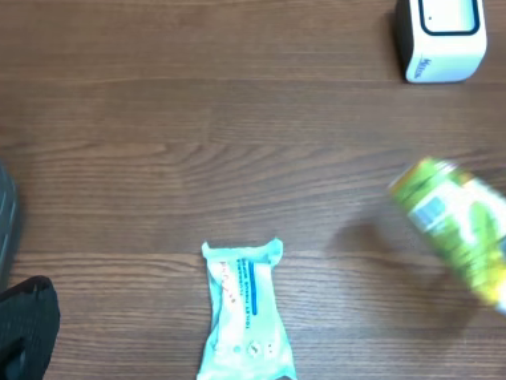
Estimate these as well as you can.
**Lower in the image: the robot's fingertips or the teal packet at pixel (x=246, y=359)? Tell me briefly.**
The teal packet at pixel (x=246, y=359) is lower in the image.

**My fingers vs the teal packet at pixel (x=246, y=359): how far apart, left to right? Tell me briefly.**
Should be 2.6 cm left.

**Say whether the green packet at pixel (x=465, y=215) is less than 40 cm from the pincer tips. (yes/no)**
yes

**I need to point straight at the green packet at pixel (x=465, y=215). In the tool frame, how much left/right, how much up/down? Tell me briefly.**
You'd move 13.4 cm right and 10.4 cm down.

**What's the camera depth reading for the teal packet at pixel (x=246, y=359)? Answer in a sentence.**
The camera is 36.6 cm from the teal packet at pixel (x=246, y=359).

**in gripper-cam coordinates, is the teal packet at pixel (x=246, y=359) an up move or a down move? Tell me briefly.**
The gripper should go down.

